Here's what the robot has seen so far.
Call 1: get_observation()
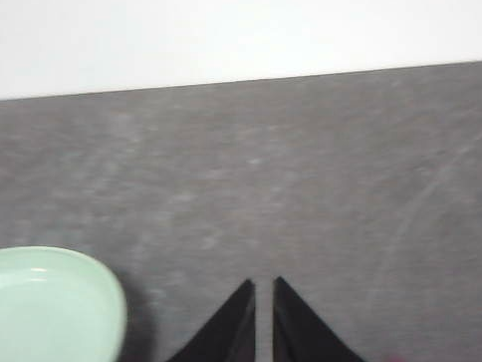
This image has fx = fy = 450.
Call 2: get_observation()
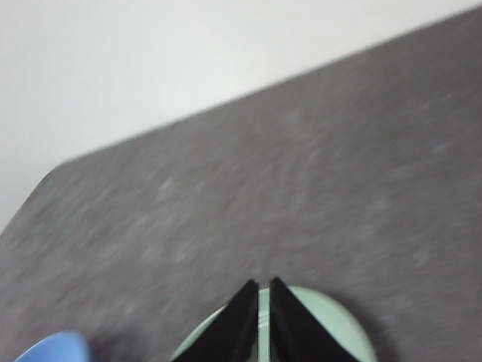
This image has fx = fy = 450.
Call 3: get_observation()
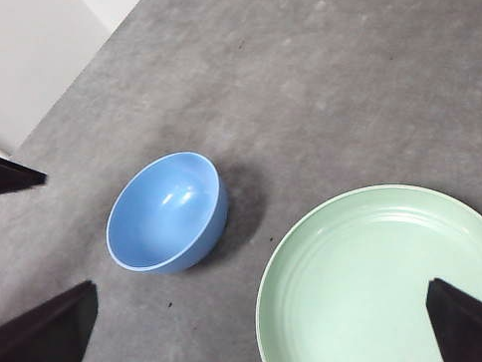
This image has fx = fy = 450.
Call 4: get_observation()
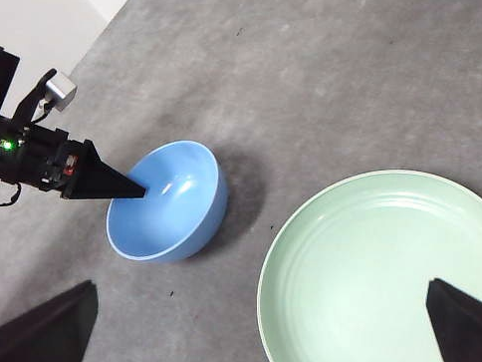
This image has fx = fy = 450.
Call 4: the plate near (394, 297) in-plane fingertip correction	Right: 102 mm and down: 133 mm
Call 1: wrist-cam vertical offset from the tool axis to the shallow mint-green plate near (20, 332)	Down: 124 mm
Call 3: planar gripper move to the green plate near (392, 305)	Right: 101 mm and down: 142 mm
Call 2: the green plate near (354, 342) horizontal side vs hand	Right
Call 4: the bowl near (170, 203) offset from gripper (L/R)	Left: 102 mm
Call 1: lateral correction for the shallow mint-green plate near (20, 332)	Left: 158 mm
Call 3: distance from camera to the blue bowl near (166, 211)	509 mm
